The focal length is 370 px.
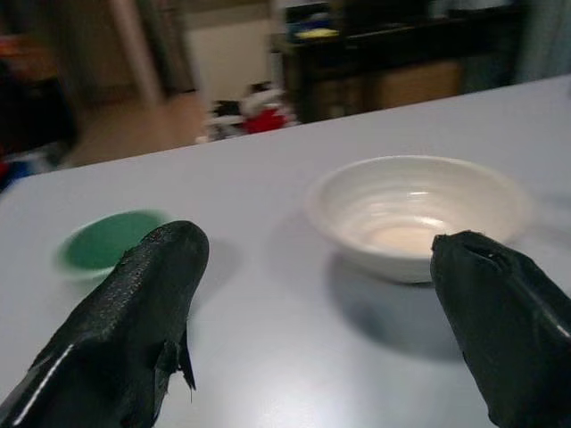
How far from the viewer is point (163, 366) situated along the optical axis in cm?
7.2

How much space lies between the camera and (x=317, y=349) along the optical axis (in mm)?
262

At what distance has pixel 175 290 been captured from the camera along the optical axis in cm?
7.8

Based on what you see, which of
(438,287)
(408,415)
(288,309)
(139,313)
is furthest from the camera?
(288,309)

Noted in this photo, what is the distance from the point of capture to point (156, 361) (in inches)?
2.73

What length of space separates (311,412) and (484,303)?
18.4 centimetres

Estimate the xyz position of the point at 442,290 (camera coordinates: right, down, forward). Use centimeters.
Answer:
(4.1, 2.0, 9.6)

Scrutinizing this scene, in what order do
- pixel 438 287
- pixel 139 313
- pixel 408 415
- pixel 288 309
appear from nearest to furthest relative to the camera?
1. pixel 139 313
2. pixel 438 287
3. pixel 408 415
4. pixel 288 309

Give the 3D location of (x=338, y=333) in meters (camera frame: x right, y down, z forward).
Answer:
(0.037, 0.090, 0.270)

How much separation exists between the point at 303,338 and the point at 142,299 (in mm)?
224

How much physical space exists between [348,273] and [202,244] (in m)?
0.237

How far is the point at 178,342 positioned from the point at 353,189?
0.919 feet

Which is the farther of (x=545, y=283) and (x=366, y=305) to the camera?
(x=366, y=305)

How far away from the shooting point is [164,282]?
0.240ft

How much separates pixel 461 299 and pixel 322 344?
7.67 inches

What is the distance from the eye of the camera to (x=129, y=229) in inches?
11.97

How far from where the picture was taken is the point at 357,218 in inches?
13.38

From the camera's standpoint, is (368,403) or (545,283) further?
(368,403)

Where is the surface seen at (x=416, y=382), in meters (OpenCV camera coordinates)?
(0.081, 0.108, 0.230)

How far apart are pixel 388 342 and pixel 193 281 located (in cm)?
20.8

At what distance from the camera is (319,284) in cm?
31.3

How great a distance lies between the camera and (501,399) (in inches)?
2.87

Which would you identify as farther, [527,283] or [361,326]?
[361,326]
